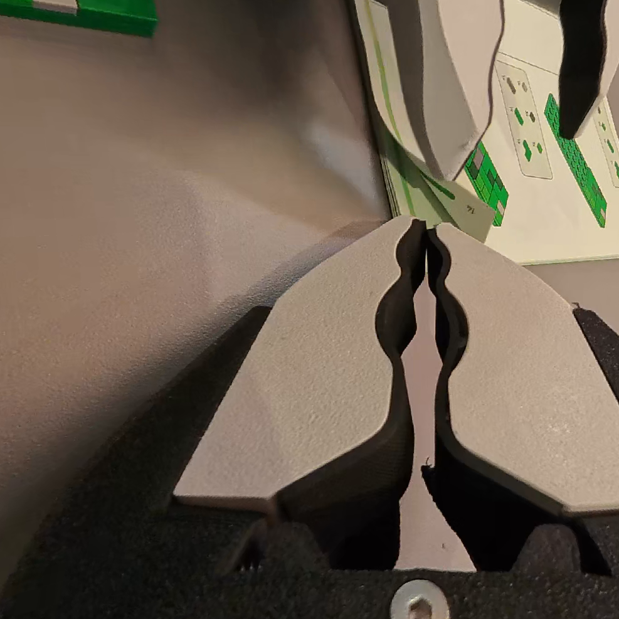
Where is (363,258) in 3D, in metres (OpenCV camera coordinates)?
(0.013, -0.011, 0.108)

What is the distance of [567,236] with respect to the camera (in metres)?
0.200

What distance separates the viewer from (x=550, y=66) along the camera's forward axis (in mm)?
223

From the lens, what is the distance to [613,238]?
8.66 inches

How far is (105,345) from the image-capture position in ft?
0.375

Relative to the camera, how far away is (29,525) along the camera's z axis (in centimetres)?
10.4

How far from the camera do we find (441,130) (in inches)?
4.96

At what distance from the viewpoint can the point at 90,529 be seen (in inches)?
2.76

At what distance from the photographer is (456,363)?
8.2 cm

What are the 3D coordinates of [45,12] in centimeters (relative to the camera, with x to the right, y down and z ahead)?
(-5.4, -6.4, 11.7)

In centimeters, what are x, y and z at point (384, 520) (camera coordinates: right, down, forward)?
(2.1, 5.3, 13.4)

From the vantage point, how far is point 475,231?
0.555ft
